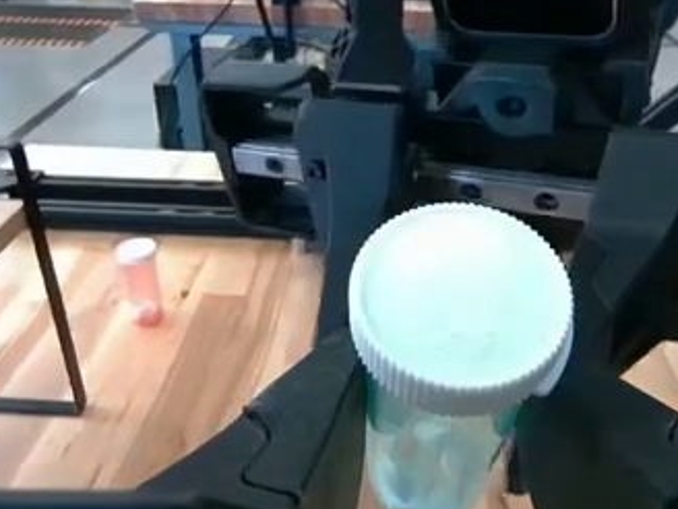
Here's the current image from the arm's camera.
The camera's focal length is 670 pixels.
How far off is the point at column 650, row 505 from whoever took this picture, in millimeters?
61 mm

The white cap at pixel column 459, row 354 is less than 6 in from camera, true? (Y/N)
Y

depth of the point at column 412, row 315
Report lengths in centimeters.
8.5 cm

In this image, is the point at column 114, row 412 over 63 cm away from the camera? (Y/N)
N

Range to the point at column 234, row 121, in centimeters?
19.7 cm

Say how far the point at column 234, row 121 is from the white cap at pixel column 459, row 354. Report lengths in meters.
0.133 m

